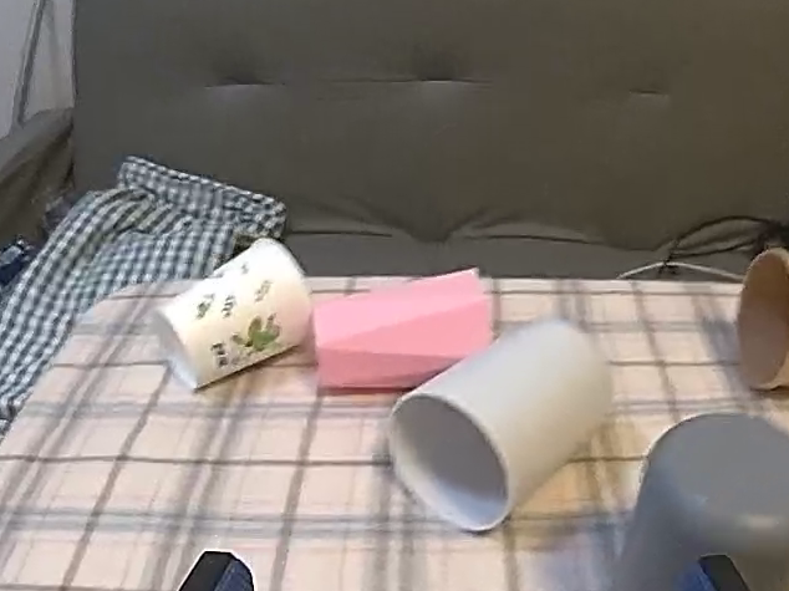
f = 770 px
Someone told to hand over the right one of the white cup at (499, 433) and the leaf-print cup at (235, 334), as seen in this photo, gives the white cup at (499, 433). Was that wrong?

no

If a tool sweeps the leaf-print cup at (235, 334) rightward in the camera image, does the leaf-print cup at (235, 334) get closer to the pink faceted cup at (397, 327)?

yes

